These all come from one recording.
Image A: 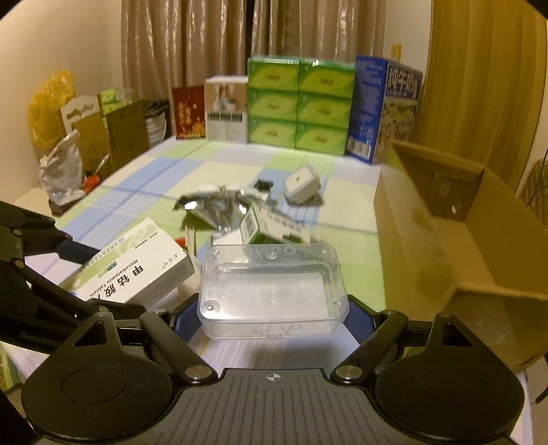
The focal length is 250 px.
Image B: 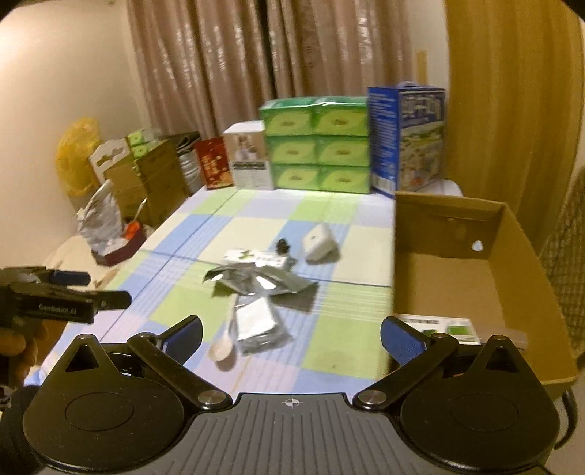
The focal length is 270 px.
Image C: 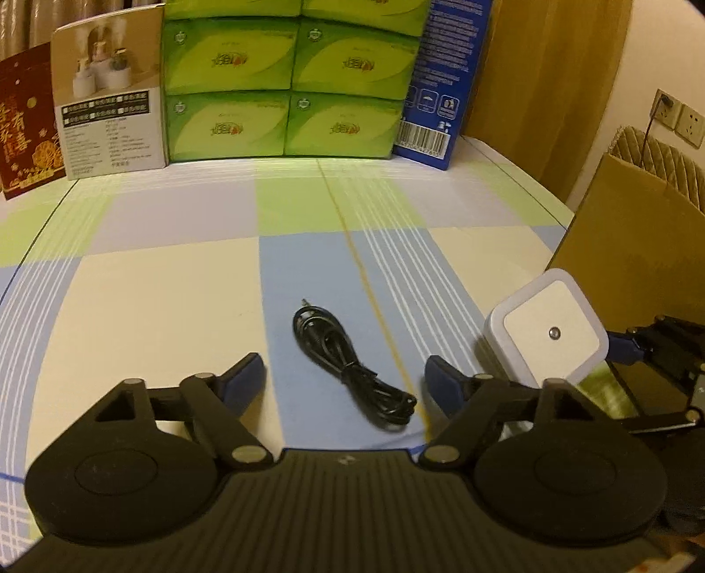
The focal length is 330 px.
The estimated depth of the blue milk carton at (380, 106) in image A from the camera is 50.9cm.
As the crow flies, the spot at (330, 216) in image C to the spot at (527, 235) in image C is 21.0cm.
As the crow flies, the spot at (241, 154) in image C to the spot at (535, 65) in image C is 58.6cm.
